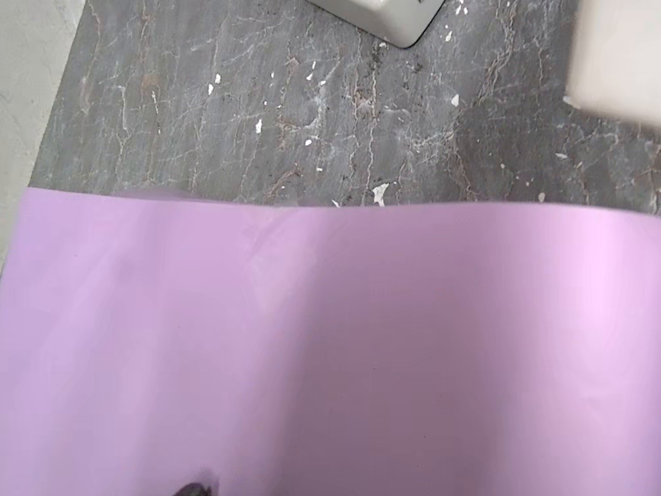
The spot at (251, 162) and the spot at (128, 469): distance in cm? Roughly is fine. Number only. 15
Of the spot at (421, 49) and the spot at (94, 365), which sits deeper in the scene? spot at (421, 49)
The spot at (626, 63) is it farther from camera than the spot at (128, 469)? no
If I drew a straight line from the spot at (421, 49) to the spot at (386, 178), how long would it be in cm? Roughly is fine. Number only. 5
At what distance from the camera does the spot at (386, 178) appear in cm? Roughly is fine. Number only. 18
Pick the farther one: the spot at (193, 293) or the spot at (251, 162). spot at (251, 162)
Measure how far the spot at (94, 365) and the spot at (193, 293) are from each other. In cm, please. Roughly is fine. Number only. 4
